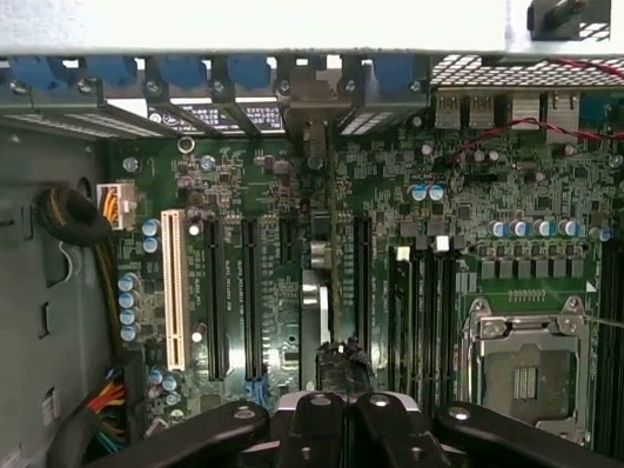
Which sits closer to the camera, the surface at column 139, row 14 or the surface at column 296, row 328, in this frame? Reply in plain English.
The surface at column 139, row 14, by the look of it.
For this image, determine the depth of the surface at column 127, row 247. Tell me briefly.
Maybe 0.258 m.
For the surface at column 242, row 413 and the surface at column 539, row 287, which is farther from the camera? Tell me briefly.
the surface at column 539, row 287
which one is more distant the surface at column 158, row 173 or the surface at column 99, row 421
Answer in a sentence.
The surface at column 158, row 173 is farther.
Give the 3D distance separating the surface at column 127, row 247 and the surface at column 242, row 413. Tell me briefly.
0.182 m or so.
